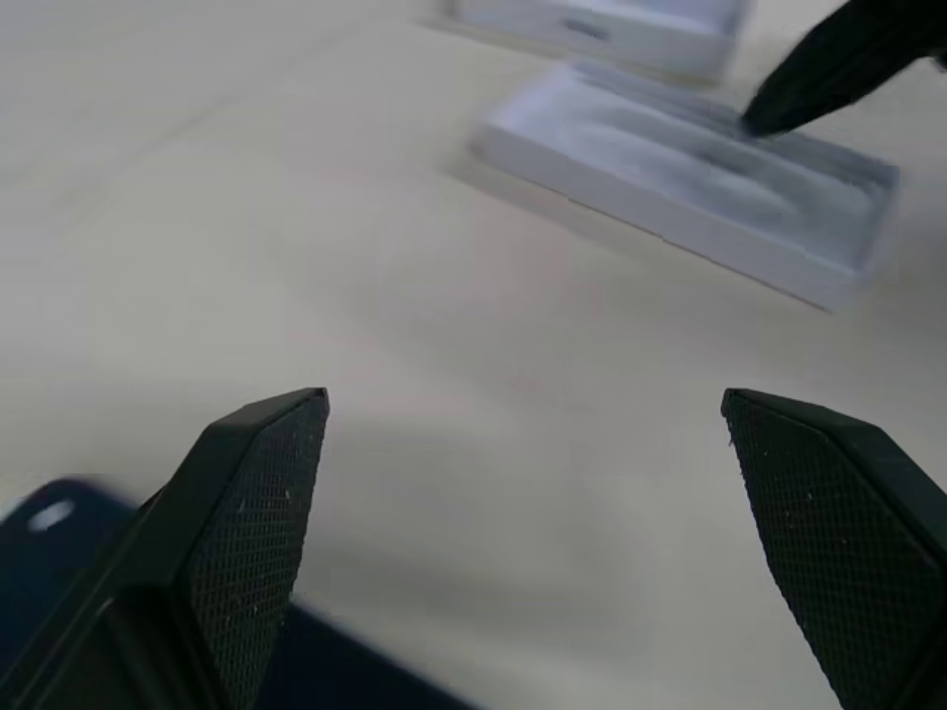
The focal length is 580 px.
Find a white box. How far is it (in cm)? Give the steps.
Location: (787, 210)
Opposite edges: (502, 107), (888, 247)
Size in the image = √((888 − 502)² + (247 − 107)²) = 411 px
Real size ≈ 18.4 cm
Distance from the camera = focal length × real size ÷ size in the image = 580 × 18.4 ÷ 411 = 26.0 cm
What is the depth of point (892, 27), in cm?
20.2
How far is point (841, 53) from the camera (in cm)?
21.5
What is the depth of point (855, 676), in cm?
6.6
